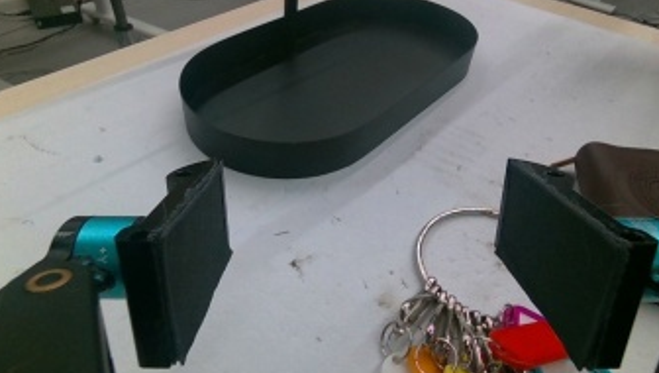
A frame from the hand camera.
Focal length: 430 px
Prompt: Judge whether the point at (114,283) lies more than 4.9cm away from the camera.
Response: yes

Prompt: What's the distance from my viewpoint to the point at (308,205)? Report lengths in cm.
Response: 26.0cm

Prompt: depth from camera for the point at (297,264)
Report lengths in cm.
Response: 22.9cm

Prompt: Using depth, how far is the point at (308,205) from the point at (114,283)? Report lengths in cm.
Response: 18.5cm

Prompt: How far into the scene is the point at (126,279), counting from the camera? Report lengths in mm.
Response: 73mm

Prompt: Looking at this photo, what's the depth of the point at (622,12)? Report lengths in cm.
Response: 231.3cm

